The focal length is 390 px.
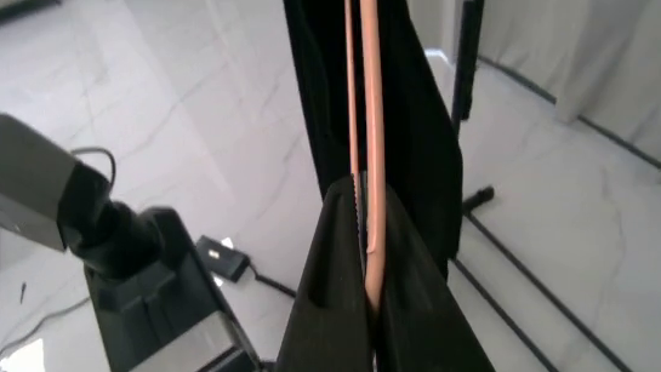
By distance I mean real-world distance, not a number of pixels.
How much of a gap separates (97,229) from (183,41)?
218.3cm

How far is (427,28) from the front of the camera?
1.86 m

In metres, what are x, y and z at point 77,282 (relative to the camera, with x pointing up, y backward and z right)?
(-0.347, -1.370, -0.906)

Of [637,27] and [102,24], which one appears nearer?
[637,27]

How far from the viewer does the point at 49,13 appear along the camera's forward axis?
302.6cm

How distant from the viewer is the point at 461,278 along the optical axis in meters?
1.20

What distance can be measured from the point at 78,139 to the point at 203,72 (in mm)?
714

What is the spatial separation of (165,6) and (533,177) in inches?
99.81

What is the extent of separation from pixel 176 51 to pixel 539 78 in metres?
1.89

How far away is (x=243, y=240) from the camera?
4.566ft

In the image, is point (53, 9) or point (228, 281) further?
point (53, 9)

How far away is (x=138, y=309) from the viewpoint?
18.58 inches

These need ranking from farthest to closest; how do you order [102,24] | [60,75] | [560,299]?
[102,24], [60,75], [560,299]

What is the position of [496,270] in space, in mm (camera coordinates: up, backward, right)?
(-259, -1193, 505)

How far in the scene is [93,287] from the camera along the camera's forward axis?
19.51 inches

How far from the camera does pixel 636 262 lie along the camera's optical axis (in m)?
1.14

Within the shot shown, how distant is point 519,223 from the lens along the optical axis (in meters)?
1.28

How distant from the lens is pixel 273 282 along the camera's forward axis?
1262 mm

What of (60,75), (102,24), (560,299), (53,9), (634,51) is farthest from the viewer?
(53,9)

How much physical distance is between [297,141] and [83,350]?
1066 mm

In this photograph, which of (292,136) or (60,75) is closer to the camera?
(292,136)

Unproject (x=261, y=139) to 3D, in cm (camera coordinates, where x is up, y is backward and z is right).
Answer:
(19.8, -170.1, -29.8)

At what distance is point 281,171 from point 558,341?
1.07 m
